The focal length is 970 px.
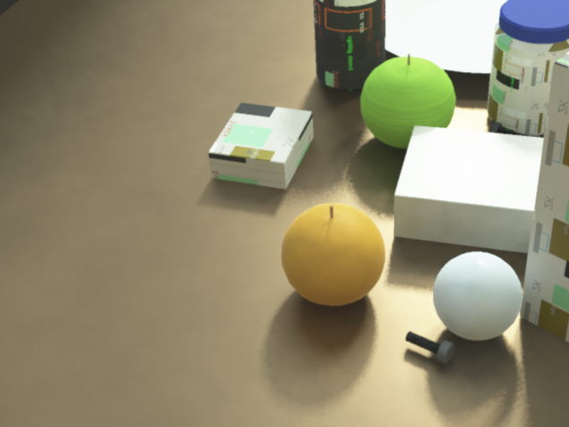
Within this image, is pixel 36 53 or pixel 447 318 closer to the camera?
pixel 447 318

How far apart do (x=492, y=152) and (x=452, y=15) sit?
31.7 cm

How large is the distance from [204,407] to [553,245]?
258mm

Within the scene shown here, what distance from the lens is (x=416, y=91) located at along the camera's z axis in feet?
2.705

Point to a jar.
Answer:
(529, 60)

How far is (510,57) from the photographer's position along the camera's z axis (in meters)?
0.837

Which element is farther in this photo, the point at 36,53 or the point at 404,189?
the point at 36,53

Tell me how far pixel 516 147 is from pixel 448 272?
178 millimetres

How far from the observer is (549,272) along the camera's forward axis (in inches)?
26.02

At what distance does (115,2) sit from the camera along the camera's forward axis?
1.145 metres

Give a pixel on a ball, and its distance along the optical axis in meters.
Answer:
(477, 296), 0.650 meters

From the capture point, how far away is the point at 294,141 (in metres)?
0.845

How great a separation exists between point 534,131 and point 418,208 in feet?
0.585

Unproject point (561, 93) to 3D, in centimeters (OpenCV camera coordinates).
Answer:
(16.5, -7.1, 58.1)

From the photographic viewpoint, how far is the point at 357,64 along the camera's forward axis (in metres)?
0.933

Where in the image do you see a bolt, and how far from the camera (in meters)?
(432, 346), 0.673 meters

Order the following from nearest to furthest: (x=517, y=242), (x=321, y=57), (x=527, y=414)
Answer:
(x=527, y=414), (x=517, y=242), (x=321, y=57)

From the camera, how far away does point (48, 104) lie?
0.972 meters

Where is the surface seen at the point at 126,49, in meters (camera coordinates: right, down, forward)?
(-0.172, -0.179, 1.053)

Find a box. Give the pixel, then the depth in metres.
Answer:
(261,145), 0.843 metres

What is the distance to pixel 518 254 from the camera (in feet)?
2.484
